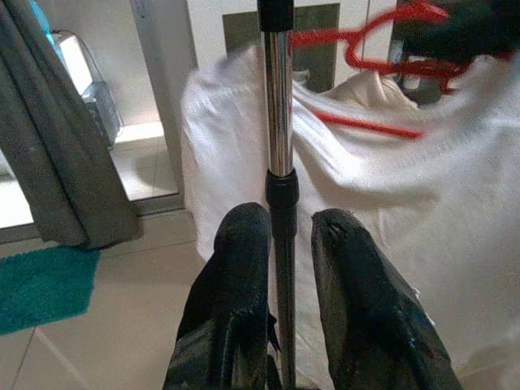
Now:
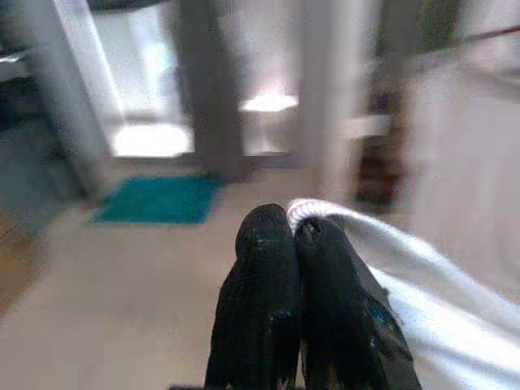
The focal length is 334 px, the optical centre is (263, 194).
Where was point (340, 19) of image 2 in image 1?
[198, 40]
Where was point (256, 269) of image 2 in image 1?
on the gripper
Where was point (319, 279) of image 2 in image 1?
on the gripper
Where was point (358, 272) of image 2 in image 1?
on the gripper
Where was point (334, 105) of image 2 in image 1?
hidden
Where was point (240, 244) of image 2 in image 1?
on the gripper
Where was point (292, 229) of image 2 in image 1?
on the gripper
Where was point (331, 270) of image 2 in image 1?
on the gripper
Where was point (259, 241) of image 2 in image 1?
on the gripper
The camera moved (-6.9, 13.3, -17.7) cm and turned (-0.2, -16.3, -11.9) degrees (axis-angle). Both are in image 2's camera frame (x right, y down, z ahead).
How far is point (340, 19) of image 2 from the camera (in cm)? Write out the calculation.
In image 1: (198, 40)
Lens distortion: small
Corrected for the turn = (198, 40) rotated by (0.2, 16.3, 11.9) degrees = (326, 39)
Disparity in y = 39 - 19 = 20 px
Pixels from centre = 39 - 194 = -155 px
Depth = (focal length · move down - pixels from centre · move ahead) / disparity = (334 · 13.3 - (-155) · (-17.7)) / 20 = (4442.2 - 2743.5) / 20 = 1698.7 / 20 = 84.9 cm
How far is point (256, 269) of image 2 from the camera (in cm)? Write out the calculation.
In image 1: it moves with the camera, so can't triangulate
Estimated depth ≈ 6.4 cm
